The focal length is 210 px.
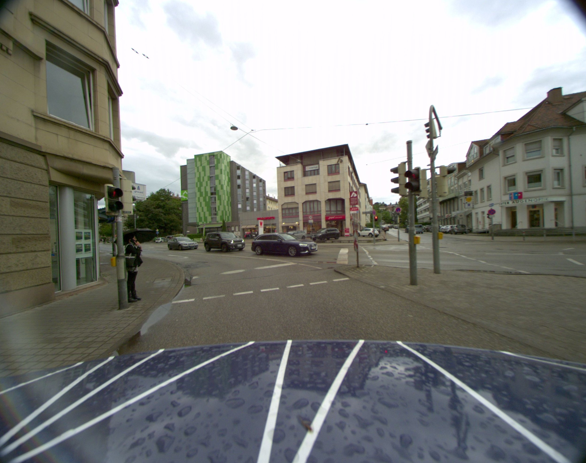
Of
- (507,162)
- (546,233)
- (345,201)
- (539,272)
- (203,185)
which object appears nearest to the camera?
(539,272)

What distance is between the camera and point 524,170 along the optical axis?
78.4 feet

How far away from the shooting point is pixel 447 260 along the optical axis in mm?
9764

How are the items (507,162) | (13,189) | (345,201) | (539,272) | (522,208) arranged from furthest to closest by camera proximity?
(345,201), (507,162), (522,208), (539,272), (13,189)

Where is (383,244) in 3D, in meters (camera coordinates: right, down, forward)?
(9.42, 1.35, 22.31)

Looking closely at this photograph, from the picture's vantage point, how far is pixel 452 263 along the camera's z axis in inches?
356

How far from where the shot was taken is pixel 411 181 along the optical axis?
16.3 ft

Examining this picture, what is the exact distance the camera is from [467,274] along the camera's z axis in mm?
7103

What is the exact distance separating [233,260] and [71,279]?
742 centimetres

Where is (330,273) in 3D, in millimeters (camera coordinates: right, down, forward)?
(1400, 1592, 8081)

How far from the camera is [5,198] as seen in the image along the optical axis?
4.28m

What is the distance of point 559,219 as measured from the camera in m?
23.2

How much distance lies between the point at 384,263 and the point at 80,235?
11.2 meters

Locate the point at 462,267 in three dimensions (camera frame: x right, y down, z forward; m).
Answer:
(6.49, 1.38, 8.26)

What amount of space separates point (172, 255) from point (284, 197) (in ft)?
88.6

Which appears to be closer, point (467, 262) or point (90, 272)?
point (90, 272)

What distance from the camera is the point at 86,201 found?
7059mm

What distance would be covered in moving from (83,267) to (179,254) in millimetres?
11473

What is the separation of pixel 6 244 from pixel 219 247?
1320 centimetres

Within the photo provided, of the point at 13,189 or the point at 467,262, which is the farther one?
the point at 467,262

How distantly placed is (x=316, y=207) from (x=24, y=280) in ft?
122

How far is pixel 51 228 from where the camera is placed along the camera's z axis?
18.0 ft

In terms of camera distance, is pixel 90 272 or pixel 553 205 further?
pixel 553 205
